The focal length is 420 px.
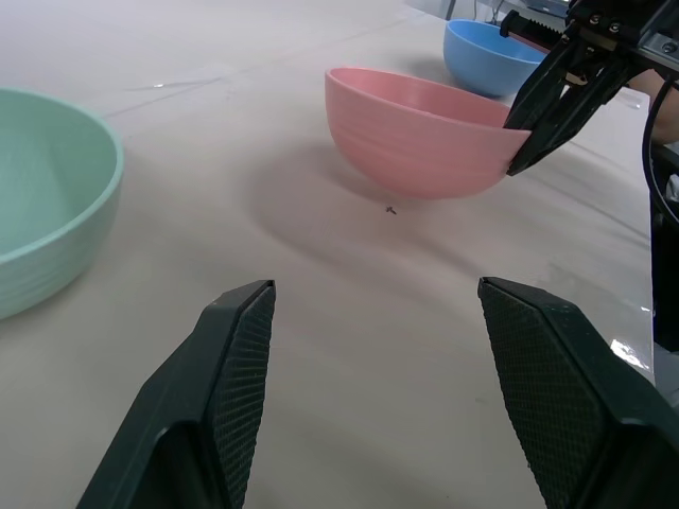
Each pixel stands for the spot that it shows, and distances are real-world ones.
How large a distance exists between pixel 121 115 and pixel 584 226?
0.39 metres

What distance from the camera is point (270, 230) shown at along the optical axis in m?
0.26

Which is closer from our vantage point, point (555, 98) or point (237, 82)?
point (555, 98)

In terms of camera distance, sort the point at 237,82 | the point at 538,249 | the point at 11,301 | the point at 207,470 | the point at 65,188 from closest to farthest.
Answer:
the point at 207,470
the point at 11,301
the point at 65,188
the point at 538,249
the point at 237,82

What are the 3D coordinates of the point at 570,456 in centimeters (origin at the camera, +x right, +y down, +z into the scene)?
(3.6, 3.1, 6.4)

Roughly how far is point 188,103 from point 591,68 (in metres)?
0.31

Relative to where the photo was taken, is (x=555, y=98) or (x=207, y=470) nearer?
(x=207, y=470)

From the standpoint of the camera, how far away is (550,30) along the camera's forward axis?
26.6 centimetres

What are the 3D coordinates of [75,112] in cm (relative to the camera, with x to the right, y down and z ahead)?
(-13.8, -7.5, 21.5)

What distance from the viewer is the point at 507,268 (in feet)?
0.93

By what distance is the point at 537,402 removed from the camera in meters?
0.07

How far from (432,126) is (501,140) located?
0.130 feet

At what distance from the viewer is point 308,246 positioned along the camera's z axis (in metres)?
0.26

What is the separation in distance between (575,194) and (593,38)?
20.6cm

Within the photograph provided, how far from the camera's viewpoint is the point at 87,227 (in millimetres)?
163

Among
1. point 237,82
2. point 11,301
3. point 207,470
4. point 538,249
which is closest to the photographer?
point 207,470

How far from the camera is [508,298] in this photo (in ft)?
0.28

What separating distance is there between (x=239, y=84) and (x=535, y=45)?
270mm

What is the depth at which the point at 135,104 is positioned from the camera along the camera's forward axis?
1.145ft

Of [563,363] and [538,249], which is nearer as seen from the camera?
[563,363]

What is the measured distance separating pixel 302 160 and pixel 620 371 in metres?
0.29

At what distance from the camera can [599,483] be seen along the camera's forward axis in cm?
6.1

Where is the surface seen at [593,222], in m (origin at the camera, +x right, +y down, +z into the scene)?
(0.219, -0.029, 0.359)
